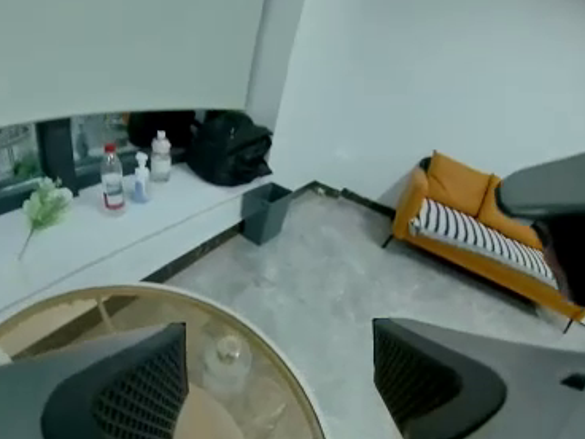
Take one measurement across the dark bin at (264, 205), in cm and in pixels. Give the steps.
Actual size ≈ 39.5 cm
Edge pixels: (253, 243), (271, 183)
Apparent size = √((271 - 253)² + (243 - 183)²) = 63 px
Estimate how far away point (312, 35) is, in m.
1.163
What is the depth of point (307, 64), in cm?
126.4
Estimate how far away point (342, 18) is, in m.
1.366
